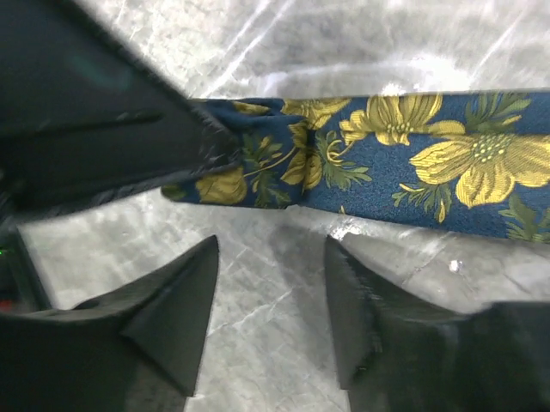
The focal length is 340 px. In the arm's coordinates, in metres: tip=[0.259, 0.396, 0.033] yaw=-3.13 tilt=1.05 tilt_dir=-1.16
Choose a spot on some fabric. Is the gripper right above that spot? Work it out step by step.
Fabric: at (449, 162)
Spot straight below the gripper: (294, 243)
Error right in the picture ≈ 0.071 m
Error up in the picture ≈ 0.031 m
Picture right, in the arm's axes = (cos(yaw), sin(yaw)) = (cos(-3.13), sin(-3.13)) = (-1.000, -0.012)
Picture up, in the arm's axes = (-sin(yaw), cos(yaw)) = (0.012, -1.000)
Move = error right × picture right + error up × picture up = 0.071 × (-1.000, -0.012) + 0.031 × (0.012, -1.000) = (-0.071, -0.032) m
New position = tip + move = (0.259, 0.396) + (-0.071, -0.032) = (0.188, 0.364) m
Length of the move = √((-0.071)² + (-0.032)²) = 0.078 m
Lined up (within 0.02 m)? 0.078 ≥ 0.02, so no
